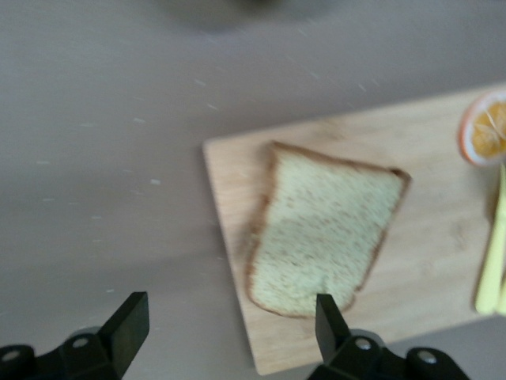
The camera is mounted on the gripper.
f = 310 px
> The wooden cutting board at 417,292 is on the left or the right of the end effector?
Right
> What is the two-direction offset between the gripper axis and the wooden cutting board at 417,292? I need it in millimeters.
Right 172 mm / down 55 mm
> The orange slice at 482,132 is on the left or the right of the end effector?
Right
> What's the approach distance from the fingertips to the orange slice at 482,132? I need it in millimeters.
Approx. 93 mm
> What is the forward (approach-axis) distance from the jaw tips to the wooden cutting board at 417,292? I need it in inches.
Approx. 5.0 in
